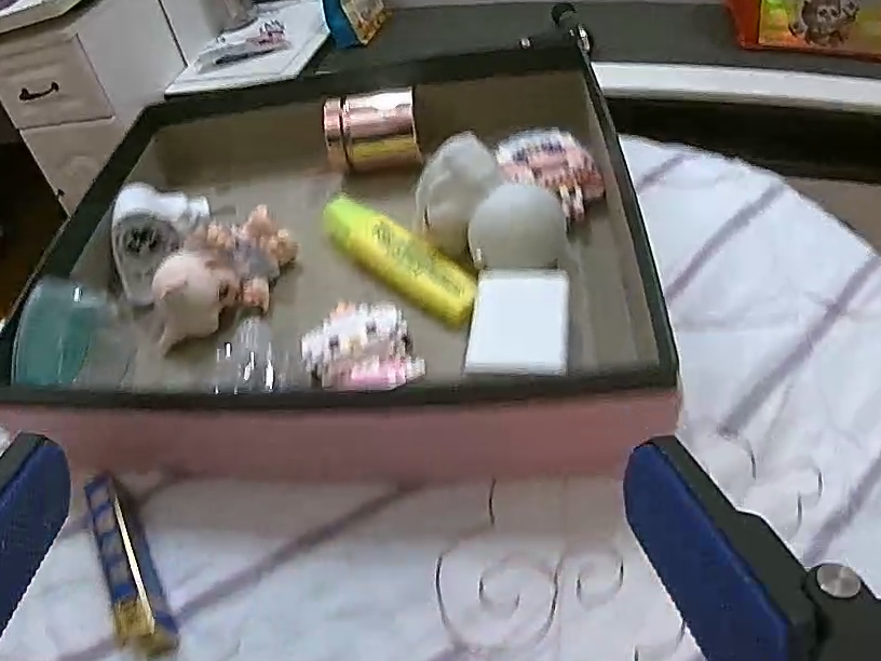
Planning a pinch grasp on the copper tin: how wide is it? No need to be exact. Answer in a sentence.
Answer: The breadth of the copper tin is about 5 cm.
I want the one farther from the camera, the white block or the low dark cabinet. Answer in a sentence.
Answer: Between the white block and the low dark cabinet, the greater distance from the camera belongs to the low dark cabinet.
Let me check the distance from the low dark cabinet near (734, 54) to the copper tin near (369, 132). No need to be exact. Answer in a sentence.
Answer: The low dark cabinet and the copper tin are 92 cm apart.
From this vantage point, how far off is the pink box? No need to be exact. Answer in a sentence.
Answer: The pink box is at a depth of 22 cm.
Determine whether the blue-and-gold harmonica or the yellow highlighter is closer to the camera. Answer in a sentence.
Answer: Weighing the blue-and-gold harmonica against the yellow highlighter for camera distance, the nearer is the blue-and-gold harmonica.
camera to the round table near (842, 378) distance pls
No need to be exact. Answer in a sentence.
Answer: The depth of the round table is 21 cm.
